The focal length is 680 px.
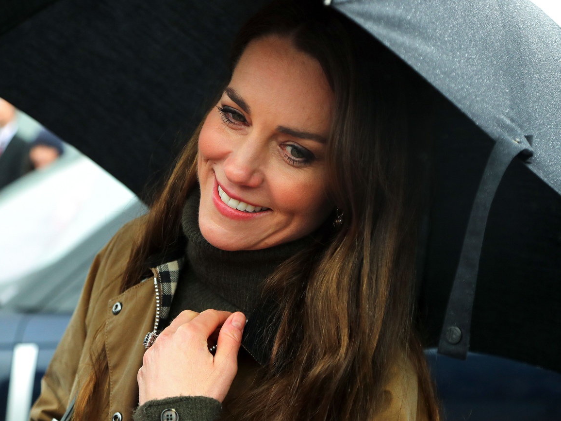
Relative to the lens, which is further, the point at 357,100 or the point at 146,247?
the point at 146,247

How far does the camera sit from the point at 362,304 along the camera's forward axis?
195 cm

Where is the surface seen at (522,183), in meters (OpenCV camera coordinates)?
(0.75, -0.08, 2.10)

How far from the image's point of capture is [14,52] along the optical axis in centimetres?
250

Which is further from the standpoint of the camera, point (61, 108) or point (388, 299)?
point (61, 108)

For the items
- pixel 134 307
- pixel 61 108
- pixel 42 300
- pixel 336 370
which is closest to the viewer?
pixel 336 370

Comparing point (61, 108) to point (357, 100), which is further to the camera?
point (61, 108)

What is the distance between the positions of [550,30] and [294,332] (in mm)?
1092

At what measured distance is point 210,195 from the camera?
211 cm

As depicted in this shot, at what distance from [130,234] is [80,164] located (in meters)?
1.70

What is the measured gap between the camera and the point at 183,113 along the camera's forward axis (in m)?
2.69

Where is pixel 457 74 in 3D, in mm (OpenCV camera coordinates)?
(357, -274, 1378)

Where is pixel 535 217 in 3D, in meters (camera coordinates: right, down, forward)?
(0.80, 0.02, 2.15)

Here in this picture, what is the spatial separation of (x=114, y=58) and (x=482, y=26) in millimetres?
1548

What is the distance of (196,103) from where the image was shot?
2.66 m

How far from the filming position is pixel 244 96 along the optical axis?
2.02 metres

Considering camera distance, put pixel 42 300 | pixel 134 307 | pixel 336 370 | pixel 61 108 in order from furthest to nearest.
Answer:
pixel 42 300, pixel 61 108, pixel 134 307, pixel 336 370

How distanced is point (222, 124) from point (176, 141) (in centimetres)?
63

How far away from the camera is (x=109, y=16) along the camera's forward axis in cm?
248

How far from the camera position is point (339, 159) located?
1931mm

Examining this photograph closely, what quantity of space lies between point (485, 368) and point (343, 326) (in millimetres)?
1379

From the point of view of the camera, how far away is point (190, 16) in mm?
2427

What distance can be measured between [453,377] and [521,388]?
331mm
